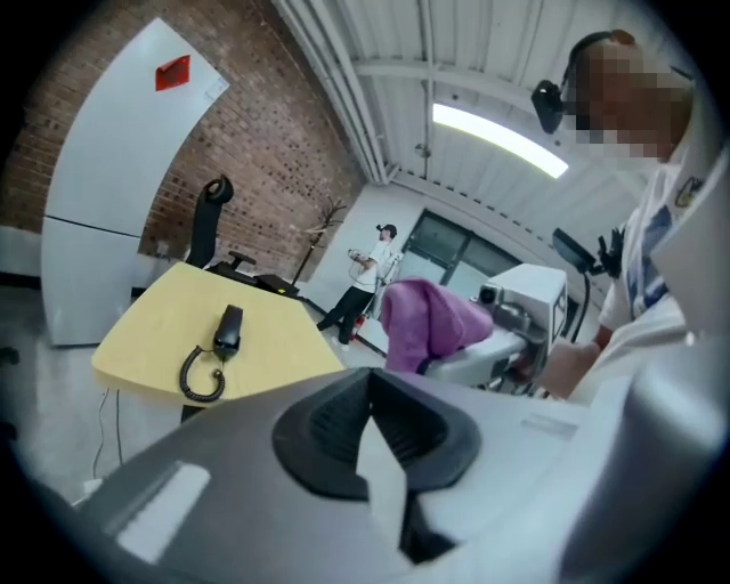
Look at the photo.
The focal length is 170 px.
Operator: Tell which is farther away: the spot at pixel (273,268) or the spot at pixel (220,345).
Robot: spot at pixel (273,268)
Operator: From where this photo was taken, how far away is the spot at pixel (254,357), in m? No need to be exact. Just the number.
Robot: 0.4
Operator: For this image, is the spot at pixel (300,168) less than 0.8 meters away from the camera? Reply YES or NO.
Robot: NO.
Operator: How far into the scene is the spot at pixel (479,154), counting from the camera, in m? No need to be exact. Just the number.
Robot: 1.5
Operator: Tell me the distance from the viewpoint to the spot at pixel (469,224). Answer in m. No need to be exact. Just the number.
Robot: 2.5
